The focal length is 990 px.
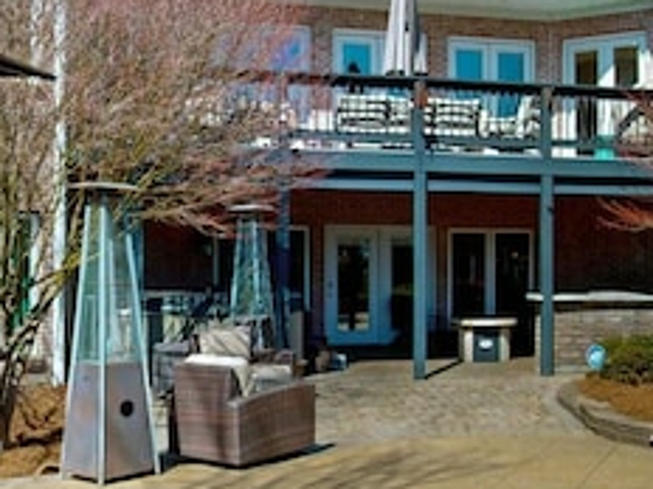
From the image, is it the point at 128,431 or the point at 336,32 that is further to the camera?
the point at 336,32

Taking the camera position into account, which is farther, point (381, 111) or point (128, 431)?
point (381, 111)

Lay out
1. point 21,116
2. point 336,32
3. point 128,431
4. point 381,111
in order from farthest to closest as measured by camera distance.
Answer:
point 336,32, point 381,111, point 21,116, point 128,431

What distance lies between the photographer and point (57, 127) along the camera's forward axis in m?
10.1

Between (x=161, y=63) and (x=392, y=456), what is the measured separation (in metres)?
4.92

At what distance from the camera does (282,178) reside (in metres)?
13.4

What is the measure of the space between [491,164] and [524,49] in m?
4.68

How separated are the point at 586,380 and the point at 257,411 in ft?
16.1

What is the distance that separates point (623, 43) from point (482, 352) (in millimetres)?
6329

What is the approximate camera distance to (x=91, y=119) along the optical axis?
1057cm

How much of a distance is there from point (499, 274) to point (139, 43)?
982 centimetres

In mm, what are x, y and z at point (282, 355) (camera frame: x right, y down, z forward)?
(-487, 1364, 12432)

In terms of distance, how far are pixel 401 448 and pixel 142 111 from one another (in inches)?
172

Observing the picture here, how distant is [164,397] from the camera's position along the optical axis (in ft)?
40.6

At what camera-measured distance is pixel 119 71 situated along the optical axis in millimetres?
10862

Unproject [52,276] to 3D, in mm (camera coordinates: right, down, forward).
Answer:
(-2524, 314, 10069)

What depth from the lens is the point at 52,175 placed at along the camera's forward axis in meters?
10.1

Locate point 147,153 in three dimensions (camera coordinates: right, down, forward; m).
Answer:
(-1.78, -0.94, 10.83)

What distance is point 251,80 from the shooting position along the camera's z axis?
12743 millimetres

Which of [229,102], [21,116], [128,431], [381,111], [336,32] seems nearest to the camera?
[128,431]

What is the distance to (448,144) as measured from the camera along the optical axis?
14.6 meters

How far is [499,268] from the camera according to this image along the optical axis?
18.9 metres

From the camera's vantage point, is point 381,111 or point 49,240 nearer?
point 49,240
